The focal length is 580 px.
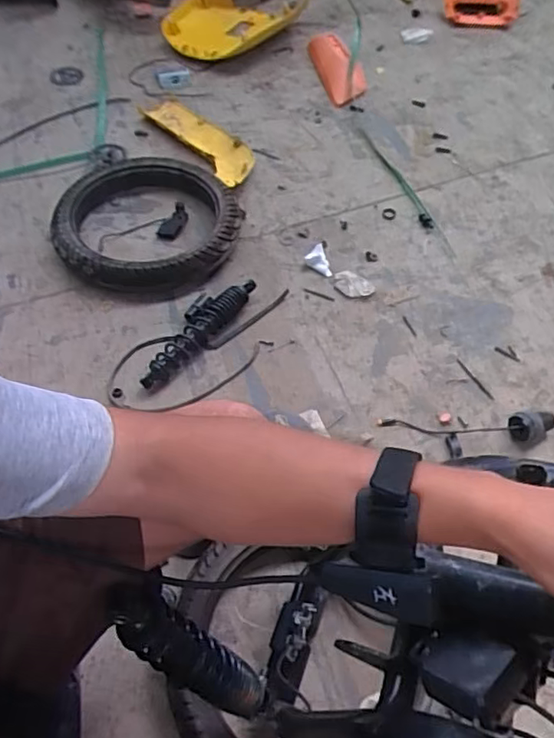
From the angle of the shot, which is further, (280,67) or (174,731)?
(280,67)

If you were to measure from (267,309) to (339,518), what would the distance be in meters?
0.748

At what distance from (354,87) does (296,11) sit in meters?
0.262

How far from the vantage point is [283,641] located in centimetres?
70.6

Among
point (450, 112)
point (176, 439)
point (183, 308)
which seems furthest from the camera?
point (450, 112)

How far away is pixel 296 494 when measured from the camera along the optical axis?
349mm

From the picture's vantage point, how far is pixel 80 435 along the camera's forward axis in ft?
1.087

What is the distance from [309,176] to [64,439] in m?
1.061

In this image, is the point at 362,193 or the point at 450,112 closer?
the point at 362,193

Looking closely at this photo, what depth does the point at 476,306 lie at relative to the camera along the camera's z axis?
1.102m

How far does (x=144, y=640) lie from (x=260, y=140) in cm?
110.5

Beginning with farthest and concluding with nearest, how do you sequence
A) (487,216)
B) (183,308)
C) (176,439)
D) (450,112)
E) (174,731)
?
(450,112)
(487,216)
(183,308)
(174,731)
(176,439)

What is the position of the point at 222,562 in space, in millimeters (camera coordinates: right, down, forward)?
(-72, 258, 771)

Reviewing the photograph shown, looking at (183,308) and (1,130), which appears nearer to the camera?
(183,308)

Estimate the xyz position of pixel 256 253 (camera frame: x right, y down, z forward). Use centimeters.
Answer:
(-4.0, -22.6, 113.5)

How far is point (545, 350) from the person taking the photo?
105.8cm

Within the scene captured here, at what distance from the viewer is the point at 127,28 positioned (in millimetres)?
1520

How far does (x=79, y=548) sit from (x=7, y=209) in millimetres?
958

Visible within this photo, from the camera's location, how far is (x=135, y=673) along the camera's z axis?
740 mm

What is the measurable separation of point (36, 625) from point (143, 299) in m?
0.705

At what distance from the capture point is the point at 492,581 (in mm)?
386

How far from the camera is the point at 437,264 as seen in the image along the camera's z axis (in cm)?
115.2

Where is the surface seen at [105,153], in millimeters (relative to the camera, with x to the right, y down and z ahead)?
(-363, -456, 1227)
